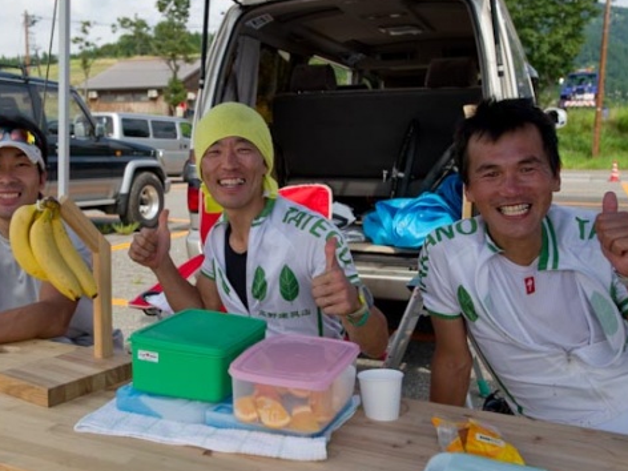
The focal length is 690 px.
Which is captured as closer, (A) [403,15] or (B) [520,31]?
(A) [403,15]

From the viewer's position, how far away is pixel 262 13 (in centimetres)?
461

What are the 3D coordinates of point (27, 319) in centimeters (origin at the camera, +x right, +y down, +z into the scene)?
(-95, 28, 221)

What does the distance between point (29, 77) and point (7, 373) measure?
24.1ft

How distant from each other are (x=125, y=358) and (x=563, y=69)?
31.2 metres

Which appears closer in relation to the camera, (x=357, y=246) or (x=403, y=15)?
(x=357, y=246)

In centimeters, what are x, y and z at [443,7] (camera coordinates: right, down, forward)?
(93, -164, 506)

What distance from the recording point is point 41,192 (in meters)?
2.47

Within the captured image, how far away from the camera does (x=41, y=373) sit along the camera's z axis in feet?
5.87

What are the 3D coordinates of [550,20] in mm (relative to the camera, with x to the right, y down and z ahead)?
(9830, -8992, 29777)

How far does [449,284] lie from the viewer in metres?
2.06

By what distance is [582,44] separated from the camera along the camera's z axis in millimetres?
29851

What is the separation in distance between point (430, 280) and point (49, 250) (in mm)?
1109

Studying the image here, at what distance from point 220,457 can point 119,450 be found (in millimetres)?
223

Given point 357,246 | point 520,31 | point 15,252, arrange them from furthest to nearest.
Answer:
point 520,31 > point 357,246 > point 15,252

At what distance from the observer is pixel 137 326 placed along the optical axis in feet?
16.4

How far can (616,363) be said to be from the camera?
6.58ft

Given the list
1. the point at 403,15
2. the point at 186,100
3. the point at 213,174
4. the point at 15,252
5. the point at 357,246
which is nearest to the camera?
the point at 15,252

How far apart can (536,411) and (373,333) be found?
527mm

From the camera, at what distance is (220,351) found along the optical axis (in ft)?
5.11

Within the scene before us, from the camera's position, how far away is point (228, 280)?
2389 millimetres

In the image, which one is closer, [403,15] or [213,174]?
[213,174]

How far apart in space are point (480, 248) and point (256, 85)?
3.60 m
